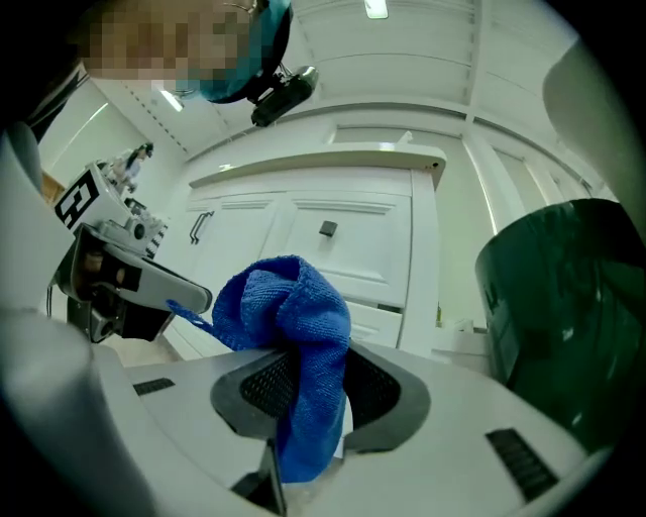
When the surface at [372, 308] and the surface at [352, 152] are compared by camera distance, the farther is the surface at [352, 152].
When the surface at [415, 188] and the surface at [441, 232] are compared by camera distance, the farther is the surface at [441, 232].
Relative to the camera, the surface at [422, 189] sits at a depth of 27.6 cm.
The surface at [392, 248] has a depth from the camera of 25.4 cm.
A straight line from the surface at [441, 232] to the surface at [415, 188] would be 88.6 cm long.
